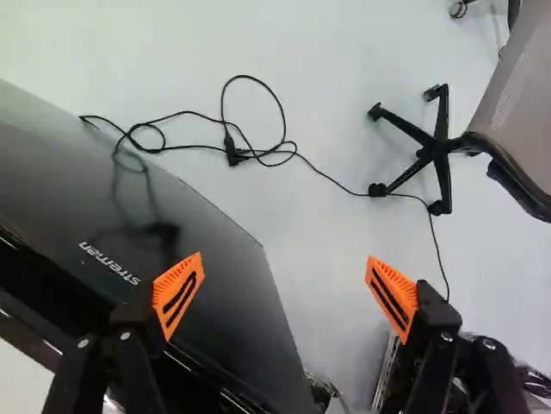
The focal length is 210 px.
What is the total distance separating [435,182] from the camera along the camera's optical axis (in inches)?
43.48

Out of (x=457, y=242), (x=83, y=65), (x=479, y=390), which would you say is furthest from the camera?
(x=457, y=242)

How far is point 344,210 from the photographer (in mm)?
1016

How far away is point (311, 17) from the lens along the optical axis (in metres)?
0.913

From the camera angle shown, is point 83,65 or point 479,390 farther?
point 83,65

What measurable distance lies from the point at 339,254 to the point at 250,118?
2.493ft

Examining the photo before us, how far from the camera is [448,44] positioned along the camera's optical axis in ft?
3.467

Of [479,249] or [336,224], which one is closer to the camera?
[336,224]

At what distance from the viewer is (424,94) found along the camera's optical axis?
104.8 cm

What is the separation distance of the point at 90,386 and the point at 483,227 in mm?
1680

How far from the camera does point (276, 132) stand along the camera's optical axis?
0.927 metres

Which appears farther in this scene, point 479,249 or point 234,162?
point 479,249

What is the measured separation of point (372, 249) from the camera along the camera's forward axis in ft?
3.476

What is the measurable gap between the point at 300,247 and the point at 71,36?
1.266 meters

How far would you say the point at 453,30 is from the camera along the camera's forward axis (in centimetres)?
105.6

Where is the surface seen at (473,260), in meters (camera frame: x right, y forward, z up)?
(1.114, 1.192, -0.261)

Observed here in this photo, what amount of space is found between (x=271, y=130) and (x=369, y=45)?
646 mm

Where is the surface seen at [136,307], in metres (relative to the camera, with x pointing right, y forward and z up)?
(-0.084, 0.116, -0.052)

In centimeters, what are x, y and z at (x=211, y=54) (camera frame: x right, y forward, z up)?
(-30.4, 84.9, 67.8)

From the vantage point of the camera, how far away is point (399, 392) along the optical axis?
1.042 meters

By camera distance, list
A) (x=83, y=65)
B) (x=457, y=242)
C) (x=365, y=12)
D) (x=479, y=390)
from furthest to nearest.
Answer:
1. (x=457, y=242)
2. (x=365, y=12)
3. (x=83, y=65)
4. (x=479, y=390)

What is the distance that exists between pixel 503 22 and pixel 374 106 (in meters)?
1.098

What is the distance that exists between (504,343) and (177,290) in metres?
2.051
